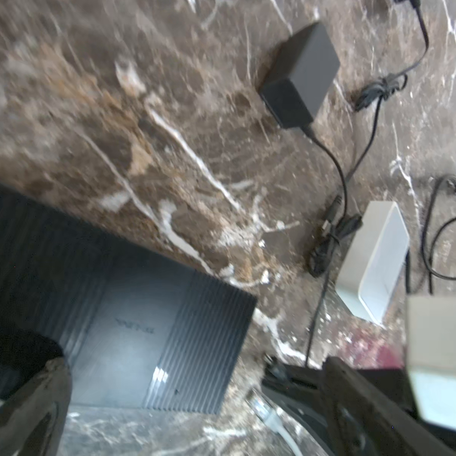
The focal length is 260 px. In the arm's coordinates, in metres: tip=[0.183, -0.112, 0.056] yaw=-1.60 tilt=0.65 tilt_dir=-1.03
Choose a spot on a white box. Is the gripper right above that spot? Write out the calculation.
White box: pixel (379, 247)
Spot straight below the gripper: (158, 338)
Offset right in the image ~ 0.235 m
Offset up in the image ~ 0.013 m
Image right, in the arm's axes = (cos(yaw), sin(yaw)) = (cos(-1.60), sin(-1.60)) = (-0.029, -1.000)
Image up, in the arm's axes = (-sin(yaw), cos(yaw)) = (1.000, -0.029)
Move = offset right * image right + offset up * image up = 0.235 * (-0.029, -1.000) + 0.013 * (1.000, -0.029) = (0.006, -0.235) m
New position = tip + move = (0.183, -0.112) + (0.006, -0.235) = (0.189, -0.347) m
Distance to move = sqrt(0.006**2 + (-0.235)**2) = 0.235 m
Lined up (within 0.02 m)? 0.235 >= 0.02, so no
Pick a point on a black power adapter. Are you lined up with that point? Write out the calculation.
Black power adapter: pixel (298, 83)
Spot straight below the gripper: (158, 338)
Offset right in the image ~ 0.093 m
Offset up in the image ~ 0.123 m
Image right, in the arm's axes = (cos(yaw), sin(yaw)) = (cos(-1.60), sin(-1.60)) = (-0.029, -1.000)
Image up, in the arm's axes = (-sin(yaw), cos(yaw)) = (1.000, -0.029)
Move = offset right * image right + offset up * image up = 0.093 * (-0.029, -1.000) + 0.123 * (1.000, -0.029) = (0.120, -0.097) m
New position = tip + move = (0.183, -0.112) + (0.120, -0.097) = (0.303, -0.209) m
Distance to move = sqrt(0.120**2 + (-0.097)**2) = 0.154 m
Lined up (within 0.02 m)? 0.154 >= 0.02, so no
